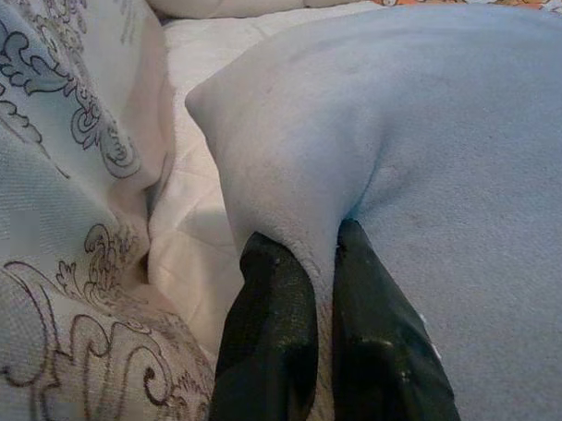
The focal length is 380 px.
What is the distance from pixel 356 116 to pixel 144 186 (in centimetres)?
36.6

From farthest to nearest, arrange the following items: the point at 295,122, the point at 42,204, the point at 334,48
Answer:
1. the point at 42,204
2. the point at 334,48
3. the point at 295,122

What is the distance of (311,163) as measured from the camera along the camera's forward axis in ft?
0.280

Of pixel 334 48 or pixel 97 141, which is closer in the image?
pixel 334 48

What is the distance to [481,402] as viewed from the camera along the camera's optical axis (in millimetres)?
70

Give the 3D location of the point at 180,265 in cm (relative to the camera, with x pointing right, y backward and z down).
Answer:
(-10.5, -39.4, 5.8)

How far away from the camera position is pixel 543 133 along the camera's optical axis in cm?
11.7

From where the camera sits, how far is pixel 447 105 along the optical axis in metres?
0.118

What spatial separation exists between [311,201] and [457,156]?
0.056 metres

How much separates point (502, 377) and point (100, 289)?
25.4 cm

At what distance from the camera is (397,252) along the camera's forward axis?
95mm

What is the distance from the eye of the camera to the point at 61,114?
0.828 feet

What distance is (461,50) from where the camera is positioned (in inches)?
5.32

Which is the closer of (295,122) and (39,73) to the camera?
(295,122)

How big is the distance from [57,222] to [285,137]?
0.631ft

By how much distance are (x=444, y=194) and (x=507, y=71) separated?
62 mm

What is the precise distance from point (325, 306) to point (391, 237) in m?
0.035

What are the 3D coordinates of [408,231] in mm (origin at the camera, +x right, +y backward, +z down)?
(33, -99, 6)

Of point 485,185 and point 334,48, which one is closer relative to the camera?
point 485,185

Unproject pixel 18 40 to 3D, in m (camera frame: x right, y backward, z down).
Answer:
(-0.150, -0.214, -0.097)

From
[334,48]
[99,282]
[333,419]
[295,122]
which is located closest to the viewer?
[333,419]

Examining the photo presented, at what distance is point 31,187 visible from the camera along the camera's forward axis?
202mm

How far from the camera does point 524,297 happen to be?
0.083m
